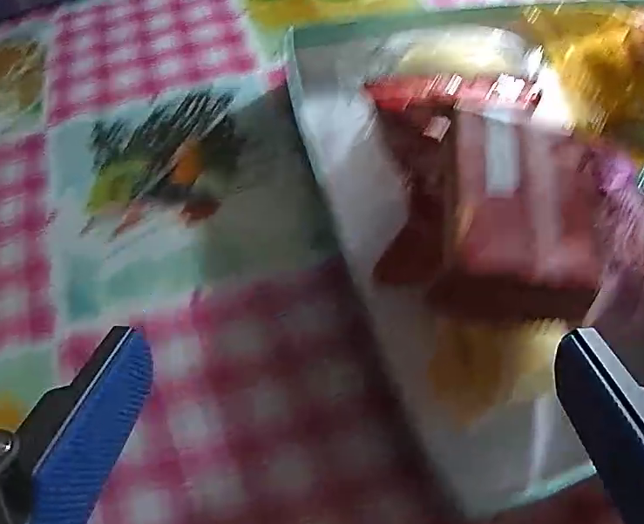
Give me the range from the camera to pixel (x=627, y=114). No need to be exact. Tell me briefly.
Along the camera's viewing axis, pixel (x=627, y=114) is 207 millimeters out.
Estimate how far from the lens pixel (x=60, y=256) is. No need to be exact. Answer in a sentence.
In this image, the depth of pixel (x=60, y=256) is roughly 224 millimeters.
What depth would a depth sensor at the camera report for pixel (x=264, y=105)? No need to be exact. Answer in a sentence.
From the look of it, pixel (x=264, y=105) is 271 millimeters from the camera.
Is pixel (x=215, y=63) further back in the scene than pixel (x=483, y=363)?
Yes.
